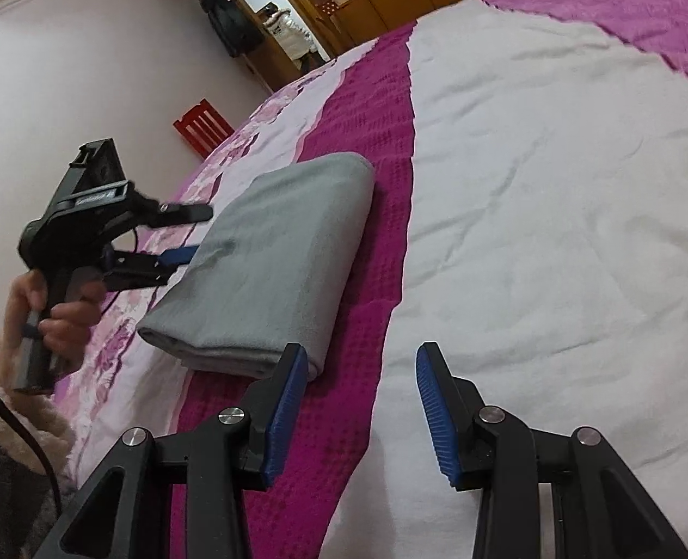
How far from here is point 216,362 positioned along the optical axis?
0.207 meters

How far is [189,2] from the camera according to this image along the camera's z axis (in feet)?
7.175

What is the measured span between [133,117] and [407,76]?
2.120 metres

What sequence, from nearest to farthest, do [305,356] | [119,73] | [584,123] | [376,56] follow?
[305,356]
[584,123]
[376,56]
[119,73]

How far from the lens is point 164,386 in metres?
0.285

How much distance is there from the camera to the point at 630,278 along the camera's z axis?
0.375ft

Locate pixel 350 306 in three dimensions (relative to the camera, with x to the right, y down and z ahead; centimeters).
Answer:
(0.4, 1.7, 21.1)

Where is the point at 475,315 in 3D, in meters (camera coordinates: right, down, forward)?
(0.063, 0.018, 0.153)

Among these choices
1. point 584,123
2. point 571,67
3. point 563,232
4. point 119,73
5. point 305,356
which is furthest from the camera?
point 119,73

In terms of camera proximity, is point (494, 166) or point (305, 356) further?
point (494, 166)

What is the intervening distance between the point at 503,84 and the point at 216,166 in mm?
780

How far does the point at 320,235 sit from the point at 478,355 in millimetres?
125

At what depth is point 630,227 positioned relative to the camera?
0.128 metres

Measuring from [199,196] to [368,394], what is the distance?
69.8cm

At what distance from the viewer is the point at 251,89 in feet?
9.292

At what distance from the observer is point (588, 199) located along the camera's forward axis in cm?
15.6

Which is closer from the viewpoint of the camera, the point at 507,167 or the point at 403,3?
the point at 507,167

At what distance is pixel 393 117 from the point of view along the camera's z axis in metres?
0.386

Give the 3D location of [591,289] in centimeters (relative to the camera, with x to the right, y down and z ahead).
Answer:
(11.2, 0.6, 12.3)

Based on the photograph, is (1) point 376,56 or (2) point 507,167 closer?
(2) point 507,167

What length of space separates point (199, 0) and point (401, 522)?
12.876 ft

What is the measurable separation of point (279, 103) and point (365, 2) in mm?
1853

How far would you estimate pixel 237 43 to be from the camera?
2338 mm
